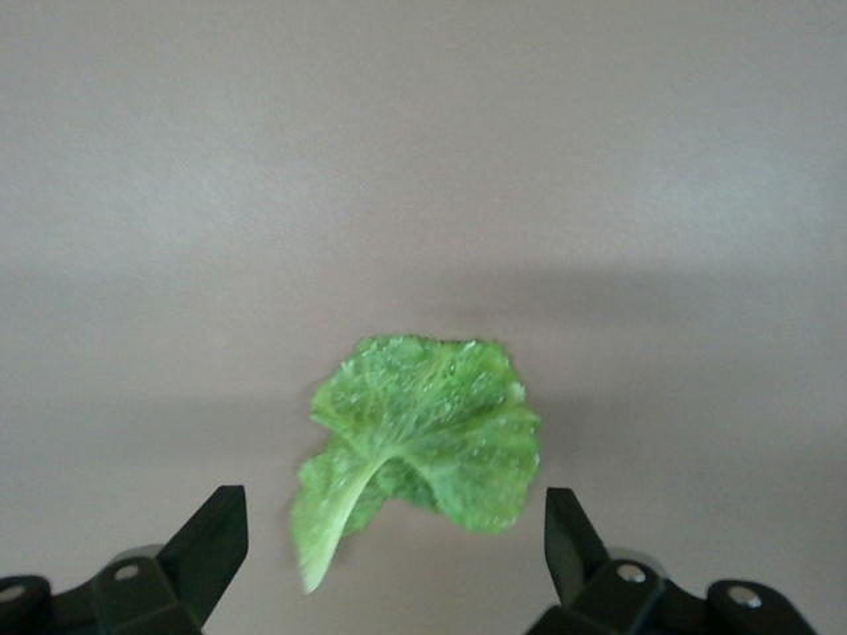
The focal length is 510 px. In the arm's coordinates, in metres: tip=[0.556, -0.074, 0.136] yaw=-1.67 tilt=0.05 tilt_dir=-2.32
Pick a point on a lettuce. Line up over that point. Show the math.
Lettuce: at (433, 426)
Spot straight below the gripper: (401, 405)
Error right in the picture ≈ 0.018 m
Error up in the picture ≈ -0.011 m
Picture right, in the arm's axes = (cos(yaw), sin(yaw)) = (cos(-1.67), sin(-1.67)) = (-0.099, -0.995)
Picture up, in the arm's axes = (-sin(yaw), cos(yaw)) = (0.995, -0.099)
Move = error right × picture right + error up × picture up = 0.018 × (-0.099, -0.995) + (-0.011) × (0.995, -0.099) = (-0.013, -0.017) m
Goal = tip + move = (0.556, -0.074) + (-0.013, -0.017) = (0.543, -0.091) m
Length of the move = √((-0.013)² + (-0.017)²) = 0.021 m
Lined up before the move (within 0.02 m)? 0.021 ≥ 0.02, so no
